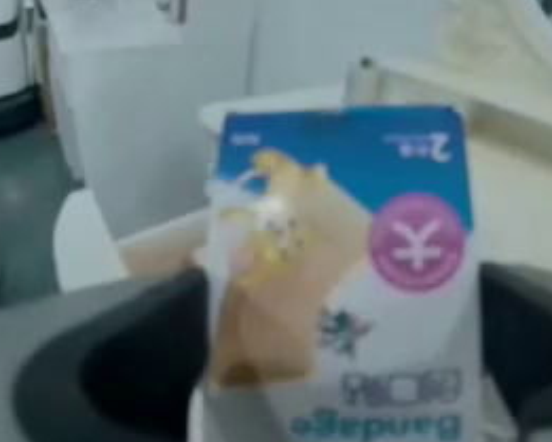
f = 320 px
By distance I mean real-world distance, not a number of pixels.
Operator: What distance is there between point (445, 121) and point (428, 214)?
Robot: 2.9 cm
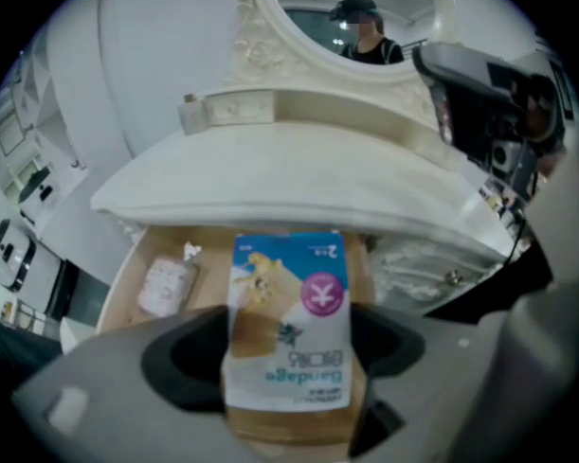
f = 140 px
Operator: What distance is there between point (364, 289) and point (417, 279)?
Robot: 19.4 cm
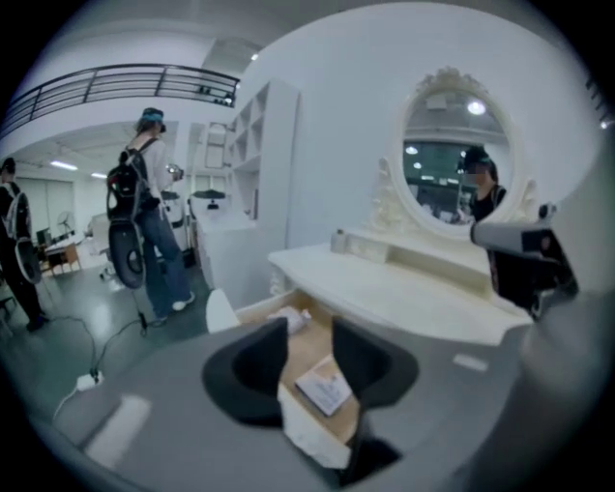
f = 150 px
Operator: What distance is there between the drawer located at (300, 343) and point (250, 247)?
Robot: 78.9 cm
